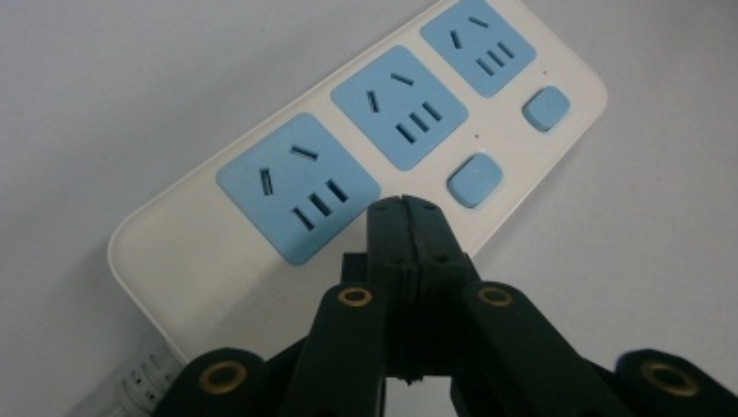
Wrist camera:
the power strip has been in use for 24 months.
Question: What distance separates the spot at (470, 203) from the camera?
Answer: 0.123 m

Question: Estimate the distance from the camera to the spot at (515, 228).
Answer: 0.159 m

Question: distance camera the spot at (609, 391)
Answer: 0.051 m

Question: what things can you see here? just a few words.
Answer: a power strip and a gripper

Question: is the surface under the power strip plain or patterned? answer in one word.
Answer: plain

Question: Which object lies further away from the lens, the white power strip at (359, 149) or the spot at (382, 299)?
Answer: the white power strip at (359, 149)

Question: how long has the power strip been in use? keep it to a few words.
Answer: 24 months

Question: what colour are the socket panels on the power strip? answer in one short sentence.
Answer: the socket panels are light blue.

